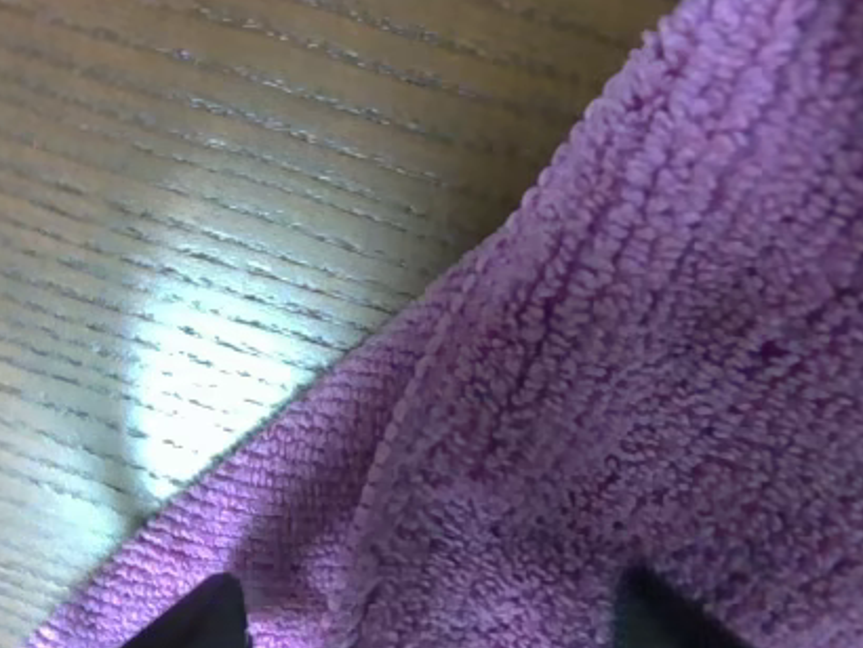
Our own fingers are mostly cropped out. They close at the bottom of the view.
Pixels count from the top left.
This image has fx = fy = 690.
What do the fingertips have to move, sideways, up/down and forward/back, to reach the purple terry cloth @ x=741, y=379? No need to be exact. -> right 41 millimeters, up 35 millimeters, forward 6 millimeters
